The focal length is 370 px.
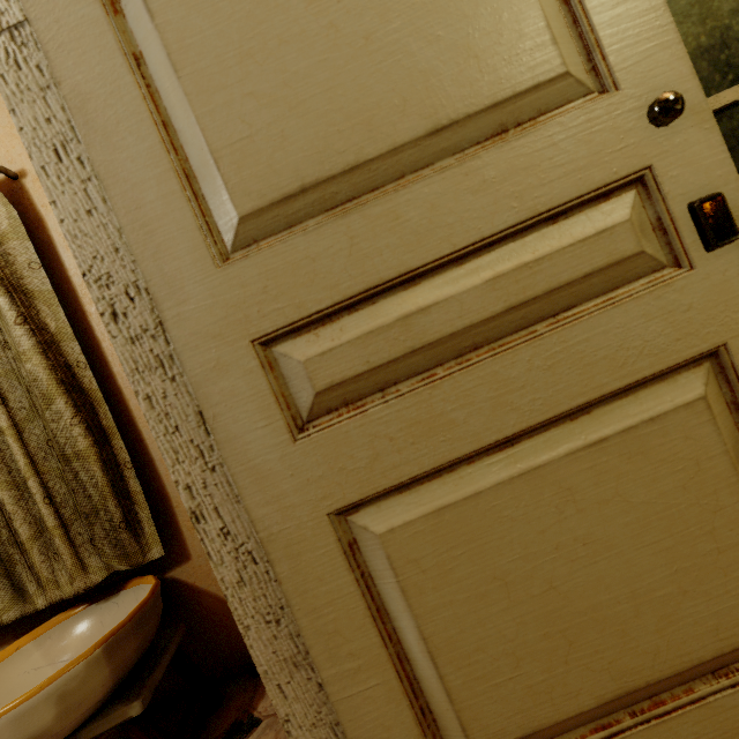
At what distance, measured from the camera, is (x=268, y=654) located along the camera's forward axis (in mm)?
755

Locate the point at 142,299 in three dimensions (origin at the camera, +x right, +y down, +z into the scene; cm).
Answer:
(-46, -14, 74)

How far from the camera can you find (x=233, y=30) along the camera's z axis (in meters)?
0.70

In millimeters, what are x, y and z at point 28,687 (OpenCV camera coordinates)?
(-1231, 1148, 1333)

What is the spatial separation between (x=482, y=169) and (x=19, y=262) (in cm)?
176

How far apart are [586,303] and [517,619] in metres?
0.63

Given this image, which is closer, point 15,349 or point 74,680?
point 74,680

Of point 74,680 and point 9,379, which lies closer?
point 74,680

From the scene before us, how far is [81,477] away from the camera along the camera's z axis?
1448mm

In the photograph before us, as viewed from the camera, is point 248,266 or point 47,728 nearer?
point 248,266

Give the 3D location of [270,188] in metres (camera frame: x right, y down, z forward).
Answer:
(-0.19, -0.34, 0.71)

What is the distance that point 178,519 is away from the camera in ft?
5.23

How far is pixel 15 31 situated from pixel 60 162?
0.89 ft

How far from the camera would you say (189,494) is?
2.46 feet

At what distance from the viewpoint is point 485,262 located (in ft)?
2.35

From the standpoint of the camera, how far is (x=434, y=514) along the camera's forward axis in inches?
28.1

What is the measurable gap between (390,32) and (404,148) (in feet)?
0.71

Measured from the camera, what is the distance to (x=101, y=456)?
57.7 inches

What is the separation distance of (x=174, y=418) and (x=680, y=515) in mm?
1008

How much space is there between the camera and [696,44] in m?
1.62

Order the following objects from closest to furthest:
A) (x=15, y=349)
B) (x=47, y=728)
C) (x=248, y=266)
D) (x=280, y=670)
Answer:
1. (x=248, y=266)
2. (x=280, y=670)
3. (x=47, y=728)
4. (x=15, y=349)

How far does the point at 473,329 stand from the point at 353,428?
30 cm

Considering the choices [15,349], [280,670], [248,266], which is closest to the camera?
[248,266]
